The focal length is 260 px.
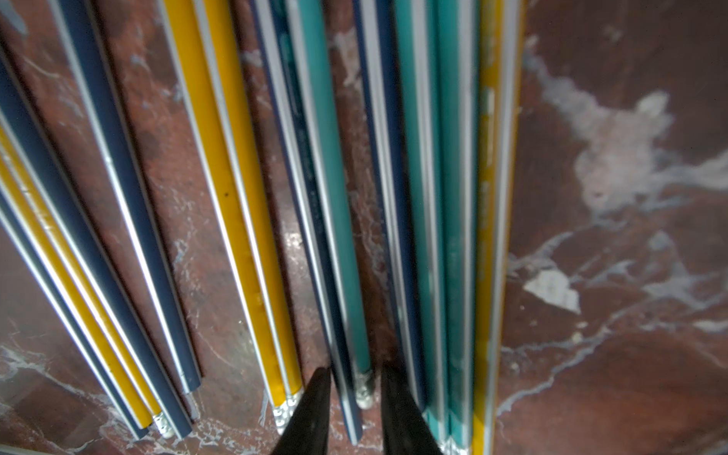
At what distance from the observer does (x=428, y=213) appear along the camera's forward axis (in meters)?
0.064

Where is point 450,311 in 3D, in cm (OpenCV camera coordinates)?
(2.5, 2.3, 7.7)

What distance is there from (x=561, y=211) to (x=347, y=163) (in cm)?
5.3

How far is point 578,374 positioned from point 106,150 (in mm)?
152

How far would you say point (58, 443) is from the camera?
18.5 centimetres

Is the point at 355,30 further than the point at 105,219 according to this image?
No

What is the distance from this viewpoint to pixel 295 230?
3.03 inches

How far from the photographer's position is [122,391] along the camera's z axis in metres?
0.122

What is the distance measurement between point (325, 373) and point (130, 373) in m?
0.097

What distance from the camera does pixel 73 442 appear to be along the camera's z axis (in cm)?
17.8

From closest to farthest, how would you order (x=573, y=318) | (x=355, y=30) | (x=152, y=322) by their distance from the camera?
(x=355, y=30)
(x=573, y=318)
(x=152, y=322)

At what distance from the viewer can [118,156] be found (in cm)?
7.1

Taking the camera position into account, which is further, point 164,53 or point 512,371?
point 512,371

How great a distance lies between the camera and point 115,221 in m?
0.087

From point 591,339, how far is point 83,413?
267 millimetres

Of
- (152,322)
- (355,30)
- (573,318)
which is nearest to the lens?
(355,30)

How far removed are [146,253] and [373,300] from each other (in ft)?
0.251

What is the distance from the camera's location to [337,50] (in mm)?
57

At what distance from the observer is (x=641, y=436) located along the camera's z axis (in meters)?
0.089

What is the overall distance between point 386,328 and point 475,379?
0.033m

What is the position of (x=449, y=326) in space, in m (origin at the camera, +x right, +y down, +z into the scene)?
(0.026, 0.028, 0.080)

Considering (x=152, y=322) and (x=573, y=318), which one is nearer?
(x=573, y=318)

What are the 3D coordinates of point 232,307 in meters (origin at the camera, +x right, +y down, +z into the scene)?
(-0.049, 0.028, 0.095)
